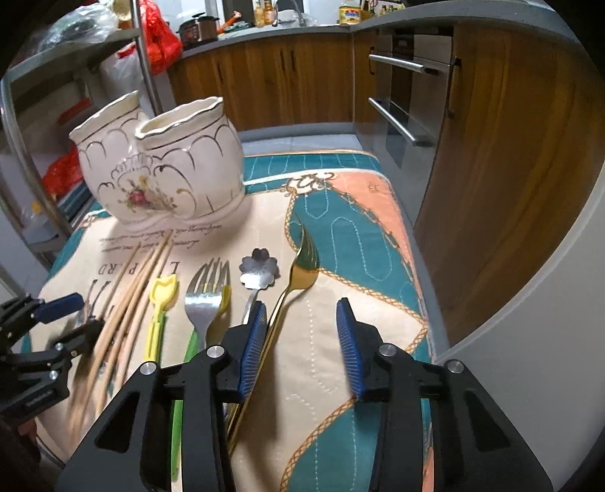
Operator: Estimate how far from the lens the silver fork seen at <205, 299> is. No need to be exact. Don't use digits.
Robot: Five inches
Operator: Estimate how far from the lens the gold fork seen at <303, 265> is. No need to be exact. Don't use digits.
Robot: Six inches
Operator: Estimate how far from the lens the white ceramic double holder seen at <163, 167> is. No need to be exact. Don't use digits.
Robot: Six inches
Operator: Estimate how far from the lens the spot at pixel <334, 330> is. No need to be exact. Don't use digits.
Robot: Five inches
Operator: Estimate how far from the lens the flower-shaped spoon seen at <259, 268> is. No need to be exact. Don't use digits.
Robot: Six inches
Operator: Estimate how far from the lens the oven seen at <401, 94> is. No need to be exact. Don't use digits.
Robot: Twenty-three inches
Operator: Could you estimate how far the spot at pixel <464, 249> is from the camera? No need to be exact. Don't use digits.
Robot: Sixteen inches
